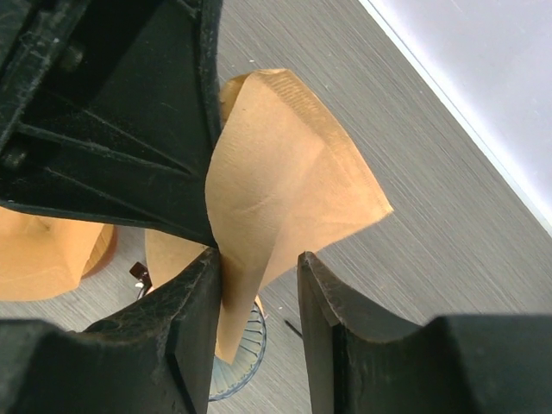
Prompt: Which way is the filter @ (285, 185) from the fingertips, left or right, and how far?
Response: 0.9 cm right

